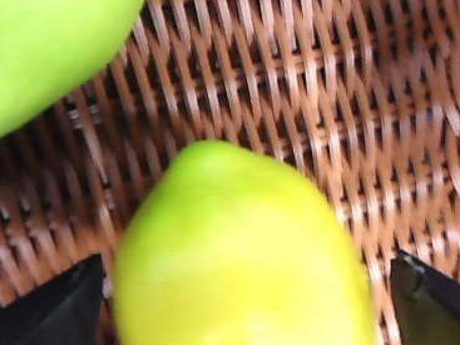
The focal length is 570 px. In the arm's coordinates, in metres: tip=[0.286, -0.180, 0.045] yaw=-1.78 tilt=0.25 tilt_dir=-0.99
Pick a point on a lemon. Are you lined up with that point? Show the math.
Lemon: at (247, 319)
Spot straight below the gripper: (248, 271)
Offset right in the image ≈ -0.004 m
Offset up in the image ≈ -0.001 m
Image right, in the arm's axes = (cos(yaw), sin(yaw)) = (cos(-1.78), sin(-1.78)) = (-0.208, -0.978)
Image up, in the arm's axes = (-sin(yaw), cos(yaw)) = (0.978, -0.208)
Move = offset right · image right + offset up · image up = -0.004 · (-0.208, -0.978) + (-0.001) · (0.978, -0.208) = (0.000, 0.004) m
Target = tip + move = (0.286, -0.180) + (0.000, 0.004) = (0.286, -0.176) m
Distance to move = √(0.000² + 0.004²) = 0.004 m
Lined up (within 0.02 m)? 0.004 < 0.02, so yes
